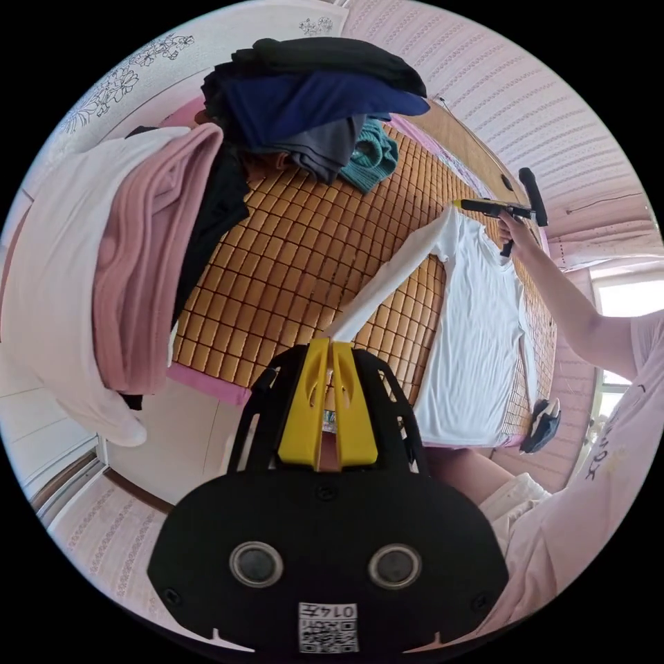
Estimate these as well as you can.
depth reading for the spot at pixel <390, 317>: 37.3 centimetres
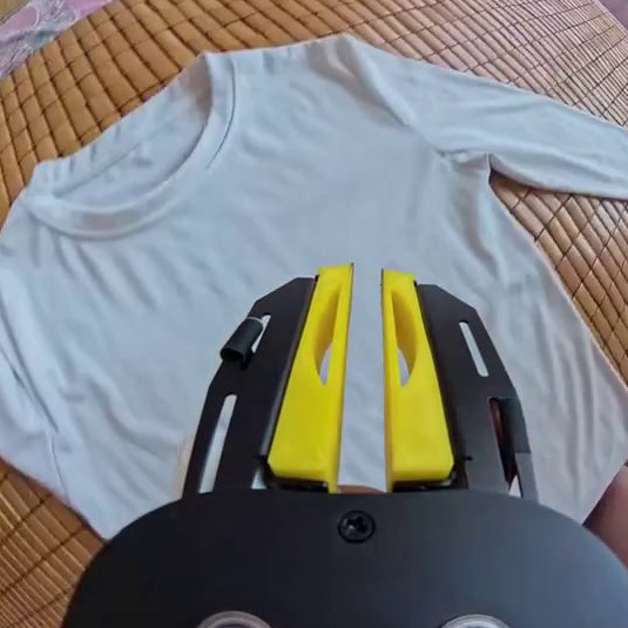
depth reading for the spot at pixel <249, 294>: 27.3 centimetres
